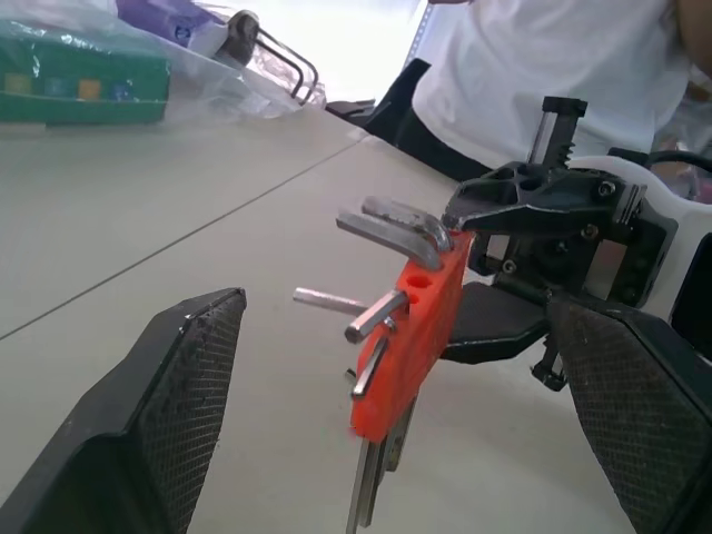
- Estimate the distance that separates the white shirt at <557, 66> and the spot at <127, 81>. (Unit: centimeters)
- About 54.9 centimeters apart.
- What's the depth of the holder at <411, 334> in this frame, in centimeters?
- The holder at <411, 334> sits about 9.1 centimeters away.
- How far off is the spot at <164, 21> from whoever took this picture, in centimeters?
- 53.7 centimeters or so.
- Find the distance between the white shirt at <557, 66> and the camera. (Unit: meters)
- It's roughly 0.613 meters from the lens.
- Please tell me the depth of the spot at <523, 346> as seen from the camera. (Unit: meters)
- About 0.139 meters.
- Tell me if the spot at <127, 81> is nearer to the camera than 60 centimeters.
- yes
